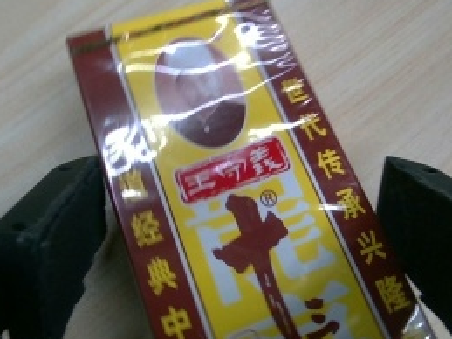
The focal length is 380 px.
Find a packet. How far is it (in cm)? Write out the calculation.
Pixel: (273, 283)
Edge pixels: (126, 241), (351, 171)
Span in pixels = √((351 - 126)² + (241 - 171)²) = 236 px
Real span ≈ 5.6 cm
Depth = focal length · real span / span in pixels = 380 · 5.6 / 236 = 9.0 cm
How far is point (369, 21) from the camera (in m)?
0.139
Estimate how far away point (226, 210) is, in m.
0.088
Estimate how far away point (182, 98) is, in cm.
9.7
